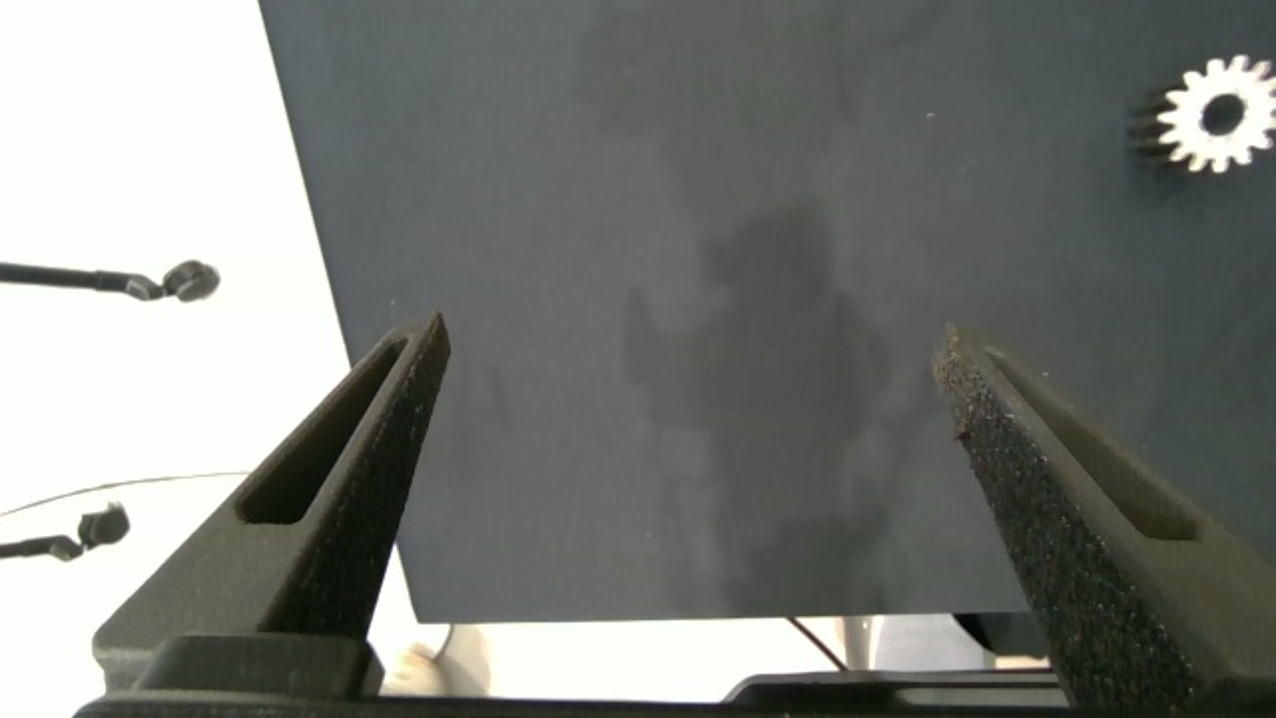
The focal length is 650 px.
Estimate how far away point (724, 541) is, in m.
0.360
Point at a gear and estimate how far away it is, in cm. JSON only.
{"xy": [1217, 120], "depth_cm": 25.9}
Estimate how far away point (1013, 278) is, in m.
0.300
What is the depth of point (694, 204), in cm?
32.2
